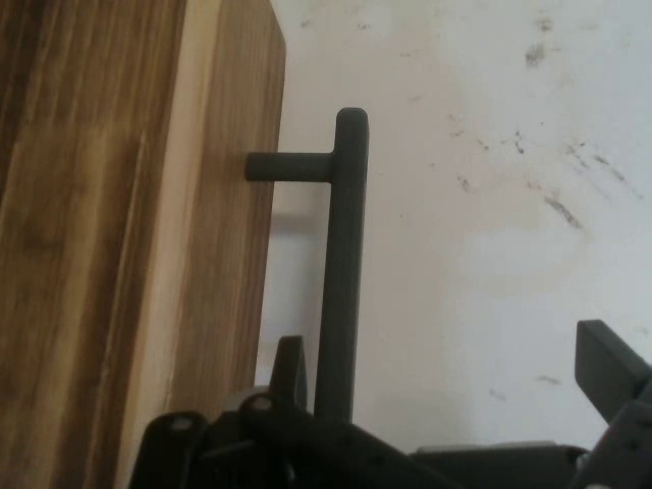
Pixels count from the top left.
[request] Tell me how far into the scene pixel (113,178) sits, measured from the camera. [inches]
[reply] Approximately 8.2 inches.
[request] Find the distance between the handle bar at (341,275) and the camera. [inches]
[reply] That's 9.5 inches.
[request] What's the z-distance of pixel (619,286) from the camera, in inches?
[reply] Depth: 11.9 inches.
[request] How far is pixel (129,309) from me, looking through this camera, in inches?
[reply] Looks like 7.7 inches.
